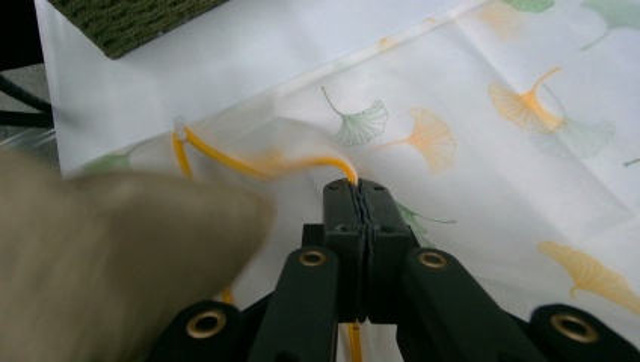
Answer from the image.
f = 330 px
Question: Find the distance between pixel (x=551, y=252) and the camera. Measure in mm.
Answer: Maybe 198 mm.

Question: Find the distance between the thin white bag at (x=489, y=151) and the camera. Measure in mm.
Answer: Maybe 229 mm.

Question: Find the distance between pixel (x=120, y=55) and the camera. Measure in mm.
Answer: Maybe 327 mm.

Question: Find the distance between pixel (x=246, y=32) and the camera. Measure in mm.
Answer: Maybe 313 mm.

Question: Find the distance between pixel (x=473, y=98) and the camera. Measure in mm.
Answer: Maybe 246 mm.

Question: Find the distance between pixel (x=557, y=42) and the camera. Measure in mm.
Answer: Maybe 251 mm.

